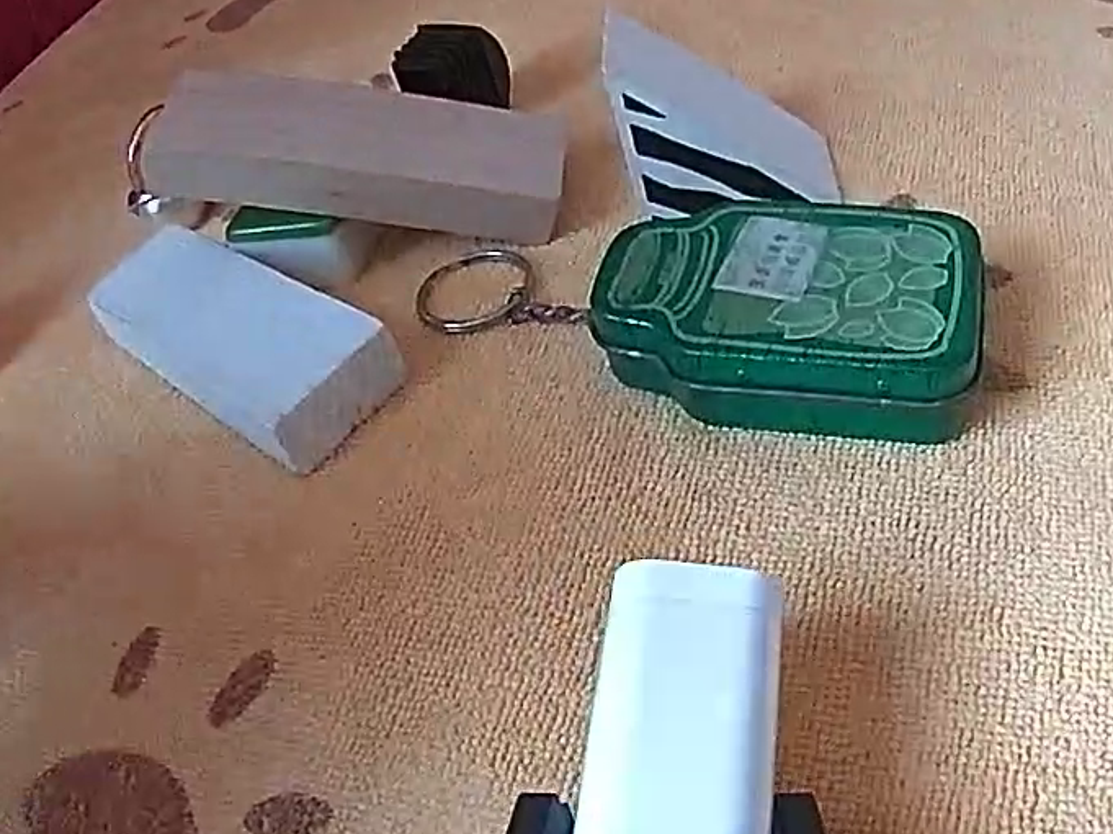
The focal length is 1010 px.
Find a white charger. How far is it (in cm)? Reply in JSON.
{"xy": [680, 738], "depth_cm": 10.9}
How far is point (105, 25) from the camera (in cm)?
38.8
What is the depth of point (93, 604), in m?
0.17
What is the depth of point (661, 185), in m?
0.19
